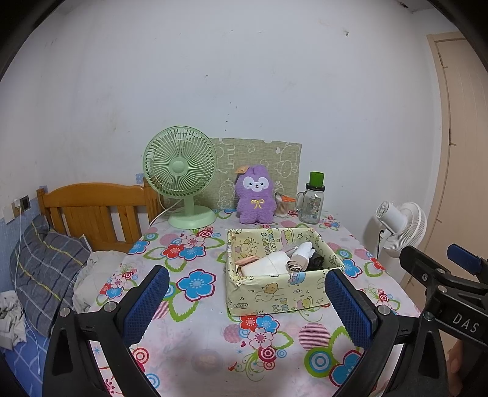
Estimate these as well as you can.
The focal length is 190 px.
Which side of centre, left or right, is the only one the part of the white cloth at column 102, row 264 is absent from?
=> Right.
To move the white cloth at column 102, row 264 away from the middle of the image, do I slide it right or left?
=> Left.
